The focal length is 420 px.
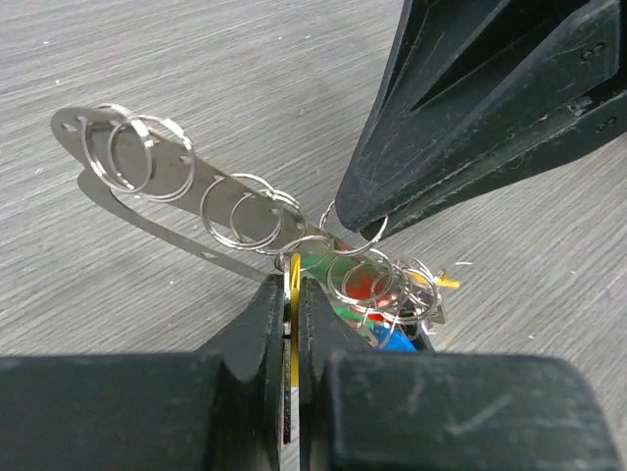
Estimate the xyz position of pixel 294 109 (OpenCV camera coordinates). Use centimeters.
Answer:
(-1.3, -8.2, 27.5)

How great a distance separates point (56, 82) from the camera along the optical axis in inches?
9.72

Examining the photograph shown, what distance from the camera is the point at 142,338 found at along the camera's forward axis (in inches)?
7.38

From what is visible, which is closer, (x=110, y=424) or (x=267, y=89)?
(x=110, y=424)

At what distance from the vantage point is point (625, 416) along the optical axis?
0.713ft

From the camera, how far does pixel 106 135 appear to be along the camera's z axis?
10.3 cm

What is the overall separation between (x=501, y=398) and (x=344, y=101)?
275mm

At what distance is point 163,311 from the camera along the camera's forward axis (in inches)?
7.68

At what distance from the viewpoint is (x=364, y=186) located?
124 millimetres

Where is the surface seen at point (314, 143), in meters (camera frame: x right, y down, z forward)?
(0.001, -0.057, 0.264)

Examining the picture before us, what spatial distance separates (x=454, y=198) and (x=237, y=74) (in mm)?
205

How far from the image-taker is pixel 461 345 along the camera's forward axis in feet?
0.72

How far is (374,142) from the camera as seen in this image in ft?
0.42

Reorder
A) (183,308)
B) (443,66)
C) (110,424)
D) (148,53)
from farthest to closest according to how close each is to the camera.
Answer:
(148,53)
(183,308)
(443,66)
(110,424)

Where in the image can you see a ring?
(360, 237)

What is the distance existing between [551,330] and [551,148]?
0.15 m

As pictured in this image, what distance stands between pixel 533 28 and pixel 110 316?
7.53 inches
